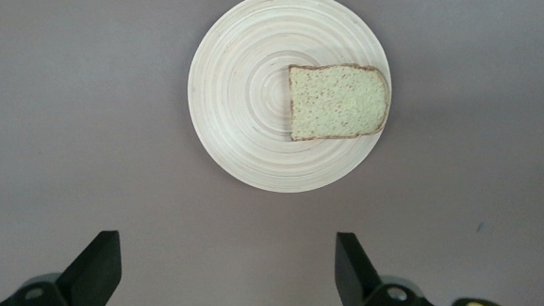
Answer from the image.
### What's the lateral misalignment of the plate located at (x=276, y=30) relative to the jaws, in millimetres?
right: 48

### From the wrist camera's point of view, how high or low is the slice located at (x=340, y=101) relative to the gripper's aim, in millimetres?
up: 50

### Is the slice located at (x=340, y=101) left or right of the robot hand?
right

### Advance the TCP 940 mm along its approach direction: would it remain short of the slice located at (x=340, y=101)? True or false?
false

